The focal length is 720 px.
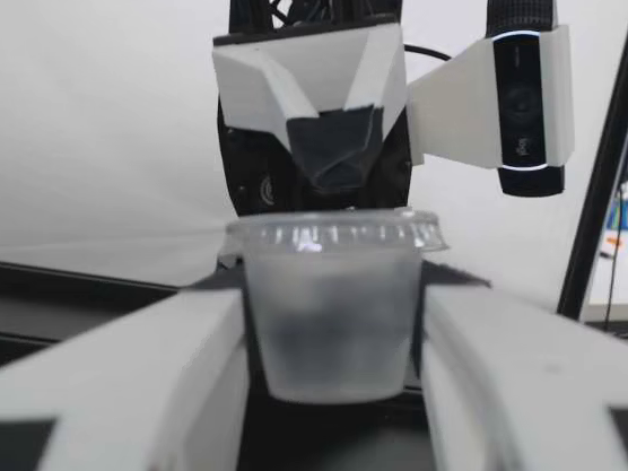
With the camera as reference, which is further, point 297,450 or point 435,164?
point 435,164

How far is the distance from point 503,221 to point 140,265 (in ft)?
1.429

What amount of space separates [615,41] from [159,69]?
1.613 feet

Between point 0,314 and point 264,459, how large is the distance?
29.0 centimetres

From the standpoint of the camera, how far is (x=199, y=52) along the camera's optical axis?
832 millimetres

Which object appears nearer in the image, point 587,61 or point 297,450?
point 297,450

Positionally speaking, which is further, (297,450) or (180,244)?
(180,244)

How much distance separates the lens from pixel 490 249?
82.3 centimetres

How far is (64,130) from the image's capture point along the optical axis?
829 millimetres

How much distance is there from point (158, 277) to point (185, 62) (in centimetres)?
26.1

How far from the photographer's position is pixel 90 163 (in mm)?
845

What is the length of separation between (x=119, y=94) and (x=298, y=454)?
19.72 inches

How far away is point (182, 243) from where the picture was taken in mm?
892

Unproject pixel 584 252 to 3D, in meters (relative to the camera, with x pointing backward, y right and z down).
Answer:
(-0.725, 0.276, 0.017)

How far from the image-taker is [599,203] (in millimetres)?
713

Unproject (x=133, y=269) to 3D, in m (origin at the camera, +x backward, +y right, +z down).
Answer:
(-0.887, -0.219, 0.041)

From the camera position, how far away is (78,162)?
2.762ft

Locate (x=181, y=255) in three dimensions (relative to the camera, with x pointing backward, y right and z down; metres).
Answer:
(-0.895, -0.163, 0.025)

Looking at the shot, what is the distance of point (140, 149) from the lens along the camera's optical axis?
85.1 centimetres

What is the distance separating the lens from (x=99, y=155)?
0.844m

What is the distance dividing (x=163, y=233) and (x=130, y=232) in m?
0.038
